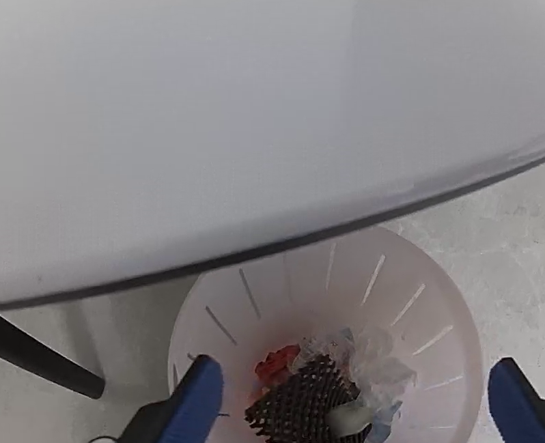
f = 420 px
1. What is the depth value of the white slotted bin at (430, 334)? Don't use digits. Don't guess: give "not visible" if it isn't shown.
thirty-seven centimetres
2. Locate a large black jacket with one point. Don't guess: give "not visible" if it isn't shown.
not visible
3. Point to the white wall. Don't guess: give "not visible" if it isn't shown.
not visible
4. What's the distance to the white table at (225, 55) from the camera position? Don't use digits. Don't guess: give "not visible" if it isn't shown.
fourteen centimetres
